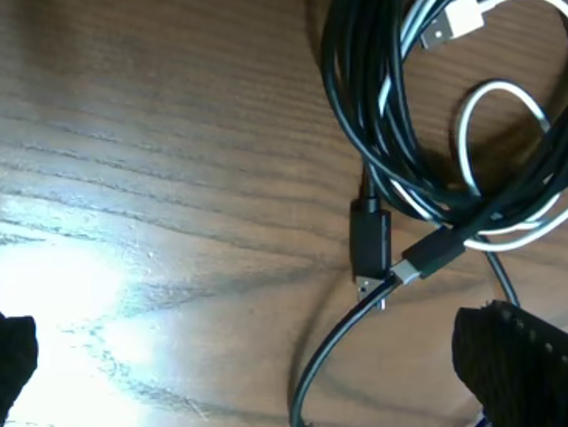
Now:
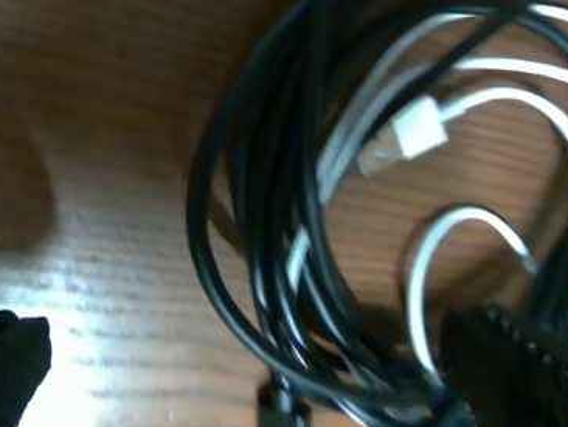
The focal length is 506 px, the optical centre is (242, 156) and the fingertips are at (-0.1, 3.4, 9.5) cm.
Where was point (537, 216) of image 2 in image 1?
[552, 92]
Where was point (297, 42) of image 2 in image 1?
out of view
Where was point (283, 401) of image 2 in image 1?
[370, 206]
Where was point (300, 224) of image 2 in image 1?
[386, 73]
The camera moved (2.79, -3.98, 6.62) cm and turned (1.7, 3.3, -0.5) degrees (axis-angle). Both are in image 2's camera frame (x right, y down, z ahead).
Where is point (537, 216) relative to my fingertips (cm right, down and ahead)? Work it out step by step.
Same point in image 1: (552, 92)
Lens distortion: small
Without the rotation = (552, 92) rotated by (-1.7, -3.3, 0.5) degrees = (513, 112)
Disparity in y = 112 - 216 = -104 px
Pixels from centre = 112 - 156 = -44 px
Depth = (focal length * move down - pixels from centre * move ahead) / disparity = (506 * (-3.98) - (-44) * 6.62) / (-104) = (-2013.88 - (-291.28)) / (-104) = -1722.6 / (-104) = 16.6 cm
Right of the camera = (x - centre x) * depth / focal length = (537 - 242) * 16.6 / 506 = 9.7 cm
Down from the camera = (y - centre y) * depth / focal length = (216 - 156) * 16.6 / 506 = 2.0 cm
Offset = (right, down, depth) - fingertips = (9.7, 2.0, 16.6) - (-0.1, 3.4, 9.5) = (9.8, -1.4, 7.1) cm
Between the fingers? no
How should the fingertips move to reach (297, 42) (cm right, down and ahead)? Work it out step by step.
Same point in image 1: out of view, so can't triangulate
Estimated depth ~ 11.5 cm
Right of the camera = (x - centre x) * depth / focal length = (297 - 242) * 11.5 / 506 = 1.2 cm
Down from the camera = (y - centre y) * depth / focal length = (42 - 156) * 11.5 / 506 = -2.6 cm
Offset = (right, down, depth) - fingertips = (1.2, -2.6, 11.5) - (-0.1, 3.4, 9.5) = (1.3, -6.0, 2.0) cm
Between the fingers? no
